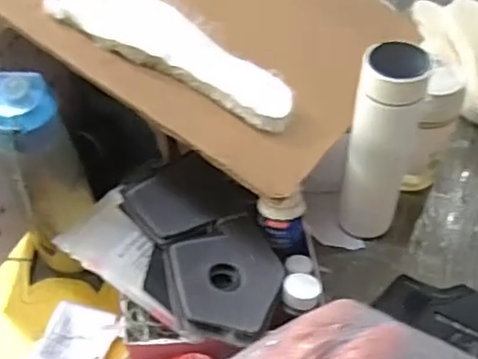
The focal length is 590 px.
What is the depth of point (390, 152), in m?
0.60
